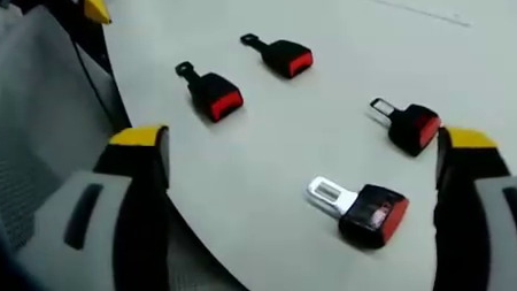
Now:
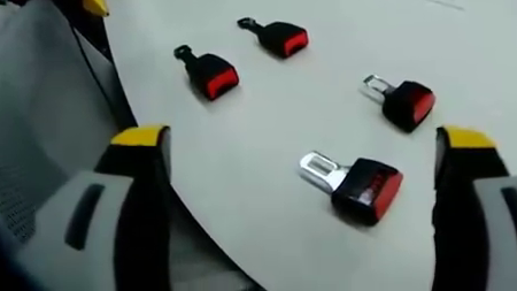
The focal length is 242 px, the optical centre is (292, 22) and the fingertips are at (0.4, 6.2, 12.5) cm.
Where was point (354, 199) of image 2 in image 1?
[360, 224]
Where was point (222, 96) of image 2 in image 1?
[226, 117]
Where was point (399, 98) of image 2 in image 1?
[406, 123]
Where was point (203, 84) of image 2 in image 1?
[207, 105]
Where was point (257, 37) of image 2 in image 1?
[261, 55]
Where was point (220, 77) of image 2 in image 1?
[224, 99]
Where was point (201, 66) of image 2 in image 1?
[204, 85]
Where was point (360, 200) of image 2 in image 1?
[366, 226]
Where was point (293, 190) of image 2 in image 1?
[299, 214]
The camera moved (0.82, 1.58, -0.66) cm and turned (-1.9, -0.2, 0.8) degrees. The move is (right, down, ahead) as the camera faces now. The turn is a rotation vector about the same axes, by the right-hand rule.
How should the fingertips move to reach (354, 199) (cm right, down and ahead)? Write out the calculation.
Same point in image 1: (360, 224)
Lens distortion: too large to triangulate
Estimated depth ≈ 13.8 cm
Right of the camera ≈ 4.6 cm
Down from the camera ≈ 12.9 cm
Offset = (right, down, depth) − fingertips = (4.6, 12.9, 13.8) − (0.4, 6.2, 12.5) = (4.2, 6.7, 1.3) cm
If I closed now, would that point be between the fingertips? no
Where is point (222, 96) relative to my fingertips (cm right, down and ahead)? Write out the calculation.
Same point in image 1: (226, 117)
Lens distortion: too large to triangulate
Estimated depth ≈ 28.5 cm
Right of the camera ≈ -8.7 cm
Down from the camera ≈ 9.2 cm
Offset = (right, down, depth) − fingertips = (-8.7, 9.2, 28.5) − (0.4, 6.2, 12.5) = (-9.1, 3.0, 16.0) cm
If I closed now, would that point be between the fingertips? no
